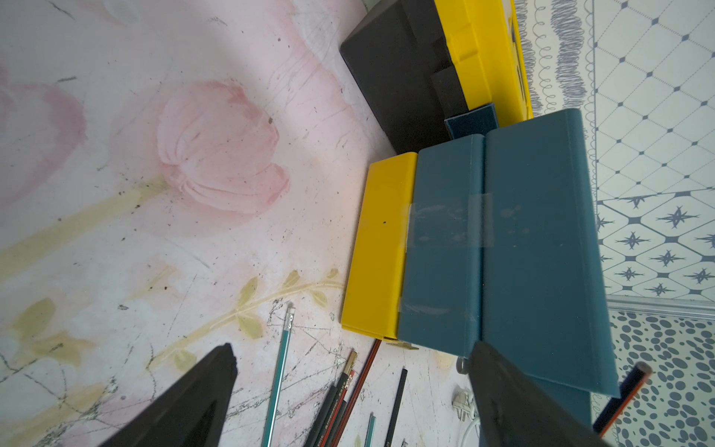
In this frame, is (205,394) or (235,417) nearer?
(205,394)

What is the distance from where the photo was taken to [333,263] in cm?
29.7

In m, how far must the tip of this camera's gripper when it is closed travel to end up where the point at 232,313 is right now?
0.150

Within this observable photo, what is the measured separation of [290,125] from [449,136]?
22.2 cm

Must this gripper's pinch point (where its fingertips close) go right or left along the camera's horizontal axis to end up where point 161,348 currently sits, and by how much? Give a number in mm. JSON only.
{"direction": "left", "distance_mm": 129}

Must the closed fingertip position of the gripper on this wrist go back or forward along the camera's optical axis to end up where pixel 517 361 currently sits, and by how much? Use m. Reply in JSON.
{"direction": "forward", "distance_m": 0.081}

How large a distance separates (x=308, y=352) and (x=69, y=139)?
238 millimetres

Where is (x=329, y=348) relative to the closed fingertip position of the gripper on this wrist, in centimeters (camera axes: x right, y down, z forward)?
(-2.5, 8.7, 18.6)

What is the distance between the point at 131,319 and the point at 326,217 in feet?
0.604

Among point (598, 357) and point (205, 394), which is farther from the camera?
point (598, 357)

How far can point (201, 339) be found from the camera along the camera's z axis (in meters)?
0.187

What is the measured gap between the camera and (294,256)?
0.255 m

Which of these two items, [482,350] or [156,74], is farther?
[156,74]

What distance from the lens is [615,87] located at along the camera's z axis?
383 millimetres

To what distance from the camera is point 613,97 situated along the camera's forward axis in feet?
1.286

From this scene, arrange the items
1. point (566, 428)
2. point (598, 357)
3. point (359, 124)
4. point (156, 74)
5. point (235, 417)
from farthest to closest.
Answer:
point (359, 124) > point (235, 417) > point (156, 74) > point (598, 357) > point (566, 428)

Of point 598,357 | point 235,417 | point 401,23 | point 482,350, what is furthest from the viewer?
point 401,23

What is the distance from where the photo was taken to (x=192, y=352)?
0.182 metres

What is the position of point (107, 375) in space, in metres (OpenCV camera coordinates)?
(-0.145, 0.088, 0.148)

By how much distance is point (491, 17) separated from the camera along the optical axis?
0.245 m

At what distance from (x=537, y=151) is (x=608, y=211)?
50.6 centimetres

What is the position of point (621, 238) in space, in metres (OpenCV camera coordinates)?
(0.620, 0.044, 0.575)

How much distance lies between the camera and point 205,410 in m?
0.080

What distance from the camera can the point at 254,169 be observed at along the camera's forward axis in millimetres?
231

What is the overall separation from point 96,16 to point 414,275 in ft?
0.970

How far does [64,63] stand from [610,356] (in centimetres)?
36.2

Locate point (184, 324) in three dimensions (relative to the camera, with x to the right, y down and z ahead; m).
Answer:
(-0.120, 0.071, 0.180)
